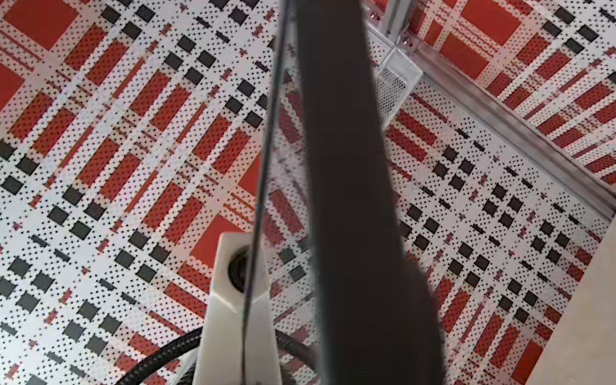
Question: From the camera, how far is the spot at pixel column 197, row 321?
Answer: 762 millimeters

Question: How far from the camera would you say the spot at pixel column 62, row 96 is?
Answer: 811 millimeters

Question: Looking at this photo, what's the depth of the spot at pixel column 123, row 185?
Answer: 793 millimeters

Question: What's the depth to the spot at pixel column 242, row 212?
Answer: 782 millimeters

Question: Say how far the spot at pixel column 123, row 185 is from the spot at pixel column 242, row 212.
Answer: 165 millimeters

